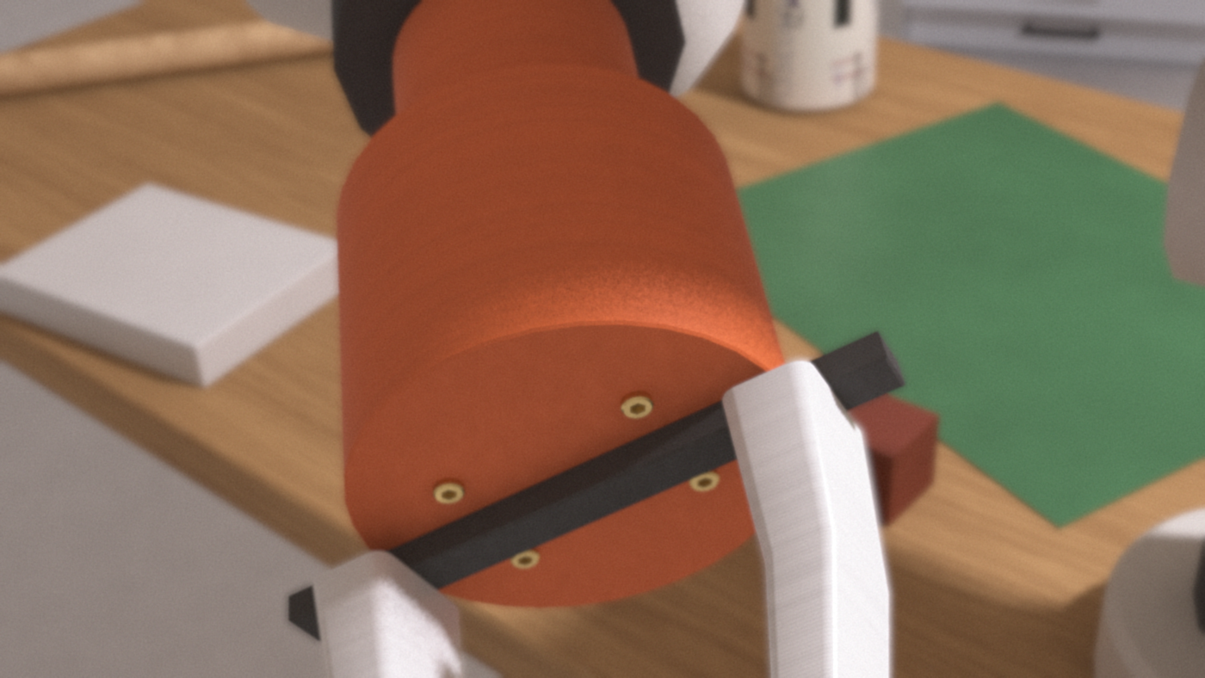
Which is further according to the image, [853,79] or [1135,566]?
[853,79]

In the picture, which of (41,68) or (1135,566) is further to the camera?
(41,68)

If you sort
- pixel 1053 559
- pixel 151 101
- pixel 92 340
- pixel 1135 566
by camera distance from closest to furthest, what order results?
pixel 1135 566 → pixel 1053 559 → pixel 92 340 → pixel 151 101

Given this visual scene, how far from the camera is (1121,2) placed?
2470 millimetres

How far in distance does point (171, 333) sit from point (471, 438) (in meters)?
0.476

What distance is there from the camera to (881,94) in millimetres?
906

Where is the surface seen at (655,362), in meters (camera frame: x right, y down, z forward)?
(0.008, 0.004, 0.232)

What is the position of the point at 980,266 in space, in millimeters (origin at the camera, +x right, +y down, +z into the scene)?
(178, -34, 736)

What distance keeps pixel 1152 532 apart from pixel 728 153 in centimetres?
38.7

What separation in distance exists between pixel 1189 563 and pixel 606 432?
1.087 ft

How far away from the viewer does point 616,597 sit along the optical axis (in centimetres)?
27.7

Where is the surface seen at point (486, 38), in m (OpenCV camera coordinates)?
(-0.021, -0.056, 0.290)

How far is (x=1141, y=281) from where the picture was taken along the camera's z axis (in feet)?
2.354

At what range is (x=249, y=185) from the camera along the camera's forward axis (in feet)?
2.788

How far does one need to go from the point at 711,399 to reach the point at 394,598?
0.191ft

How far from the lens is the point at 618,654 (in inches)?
21.07

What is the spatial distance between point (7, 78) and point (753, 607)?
2.075 feet

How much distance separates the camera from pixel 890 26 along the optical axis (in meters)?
2.809

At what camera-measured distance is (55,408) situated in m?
1.924

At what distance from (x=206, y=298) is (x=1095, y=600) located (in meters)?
0.403

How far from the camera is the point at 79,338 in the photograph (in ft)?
2.371

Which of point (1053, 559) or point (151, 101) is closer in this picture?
point (1053, 559)

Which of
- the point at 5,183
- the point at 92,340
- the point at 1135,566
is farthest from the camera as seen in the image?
the point at 5,183
